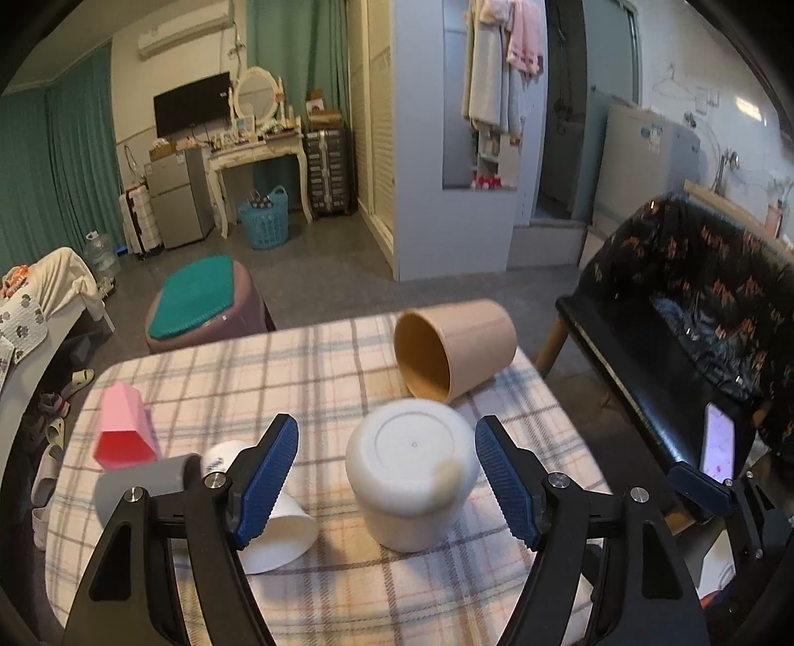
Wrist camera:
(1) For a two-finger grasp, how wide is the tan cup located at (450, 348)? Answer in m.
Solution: My estimate is 0.076 m.
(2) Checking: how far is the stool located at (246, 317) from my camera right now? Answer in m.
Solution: Close to 0.539 m.
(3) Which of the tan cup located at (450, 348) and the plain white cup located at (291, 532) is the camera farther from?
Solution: The tan cup.
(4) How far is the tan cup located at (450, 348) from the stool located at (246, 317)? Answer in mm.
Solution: That's roughly 446 mm.
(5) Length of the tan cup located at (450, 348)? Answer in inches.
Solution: 4.6 in, roughly.
